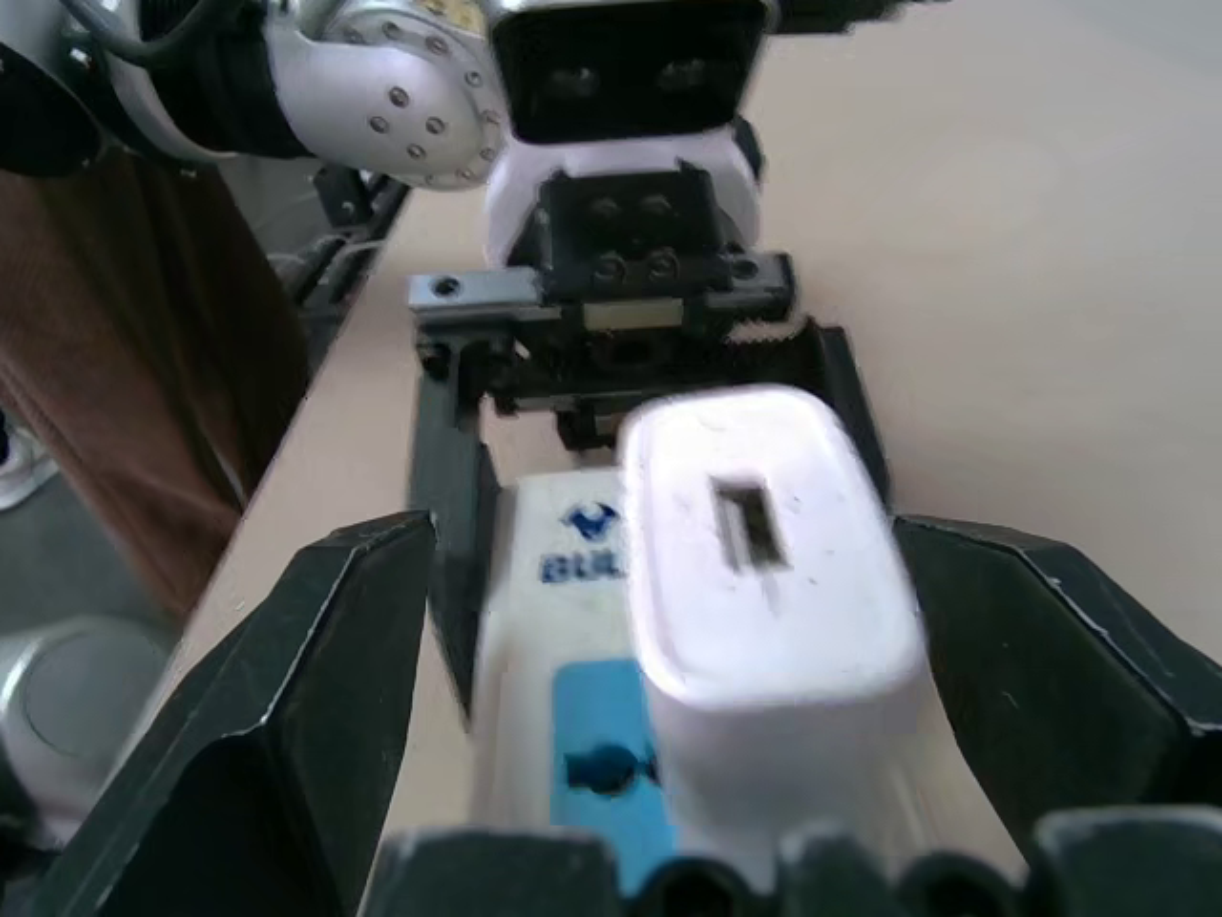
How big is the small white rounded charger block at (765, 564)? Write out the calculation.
Real span: about 5.2 cm
Opposite edges: (731, 390), (815, 819)
Span in pixels = sqrt((815 - 731)^2 + (819 - 390)^2) = 437 px
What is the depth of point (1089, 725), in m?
0.067
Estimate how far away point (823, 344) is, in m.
0.149
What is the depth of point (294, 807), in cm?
6.1
